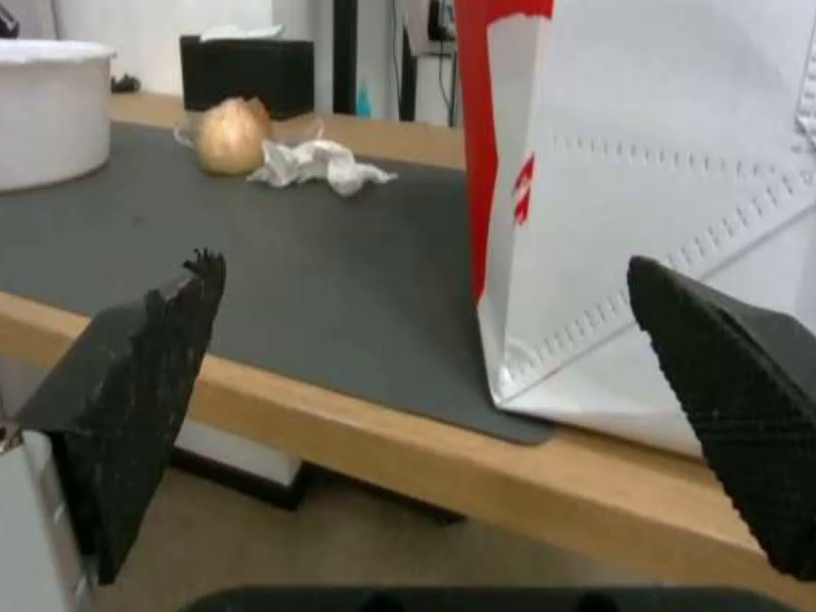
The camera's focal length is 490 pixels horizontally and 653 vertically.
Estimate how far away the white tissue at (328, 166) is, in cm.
53.8
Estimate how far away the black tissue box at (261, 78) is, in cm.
88.0
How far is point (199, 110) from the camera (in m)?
0.888
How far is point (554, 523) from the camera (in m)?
0.195
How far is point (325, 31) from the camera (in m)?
1.200
